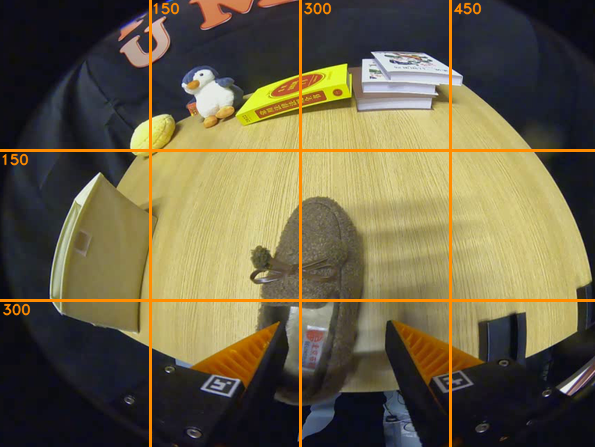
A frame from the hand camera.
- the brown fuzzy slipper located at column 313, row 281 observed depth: 175 millimetres
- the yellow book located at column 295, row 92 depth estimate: 399 millimetres
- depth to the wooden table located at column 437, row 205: 244 millimetres
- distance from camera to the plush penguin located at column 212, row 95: 497 millimetres
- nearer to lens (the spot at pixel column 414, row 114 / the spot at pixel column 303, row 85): the spot at pixel column 414, row 114
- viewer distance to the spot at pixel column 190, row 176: 456 millimetres
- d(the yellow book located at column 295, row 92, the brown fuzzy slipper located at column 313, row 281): 426 millimetres
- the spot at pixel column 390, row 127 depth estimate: 341 millimetres
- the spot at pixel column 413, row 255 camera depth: 224 millimetres
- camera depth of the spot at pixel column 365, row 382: 170 millimetres
